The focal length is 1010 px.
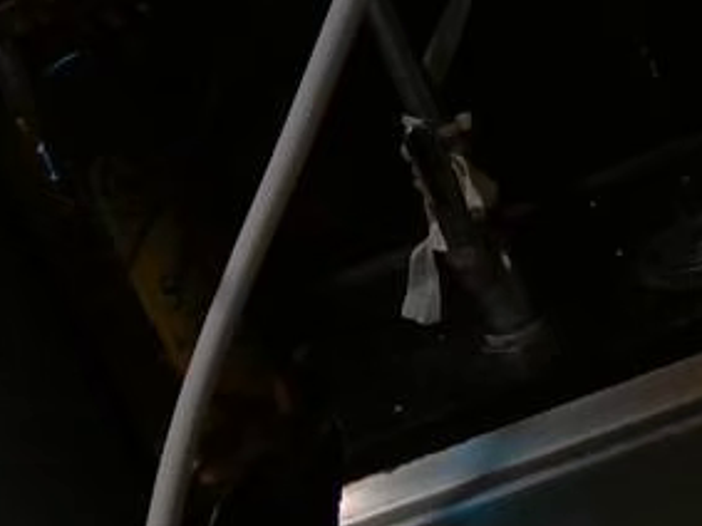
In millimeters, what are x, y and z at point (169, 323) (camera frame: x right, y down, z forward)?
(-80, 28, 462)

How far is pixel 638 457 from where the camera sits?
39.4 cm

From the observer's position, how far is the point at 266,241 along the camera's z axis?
14.03 inches

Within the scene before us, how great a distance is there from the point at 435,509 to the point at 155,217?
18.2cm

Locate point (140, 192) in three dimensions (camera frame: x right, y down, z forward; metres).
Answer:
(-0.093, -0.031, 0.465)

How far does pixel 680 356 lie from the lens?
0.41 meters

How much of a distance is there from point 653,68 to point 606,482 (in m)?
0.21

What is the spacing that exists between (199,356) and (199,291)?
12.1 cm

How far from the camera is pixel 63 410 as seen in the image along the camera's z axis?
1.466 ft

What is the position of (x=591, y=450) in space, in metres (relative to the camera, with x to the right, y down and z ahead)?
(0.099, 0.077, 0.401)

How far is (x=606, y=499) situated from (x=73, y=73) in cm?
29.4

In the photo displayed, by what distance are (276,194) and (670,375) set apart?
0.18 metres

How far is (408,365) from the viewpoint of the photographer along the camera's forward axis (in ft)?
1.64

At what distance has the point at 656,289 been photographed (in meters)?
0.45

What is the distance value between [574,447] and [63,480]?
218 millimetres

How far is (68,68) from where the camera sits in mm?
461

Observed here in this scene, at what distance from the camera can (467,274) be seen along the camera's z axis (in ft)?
1.43

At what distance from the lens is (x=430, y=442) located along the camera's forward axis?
0.44m
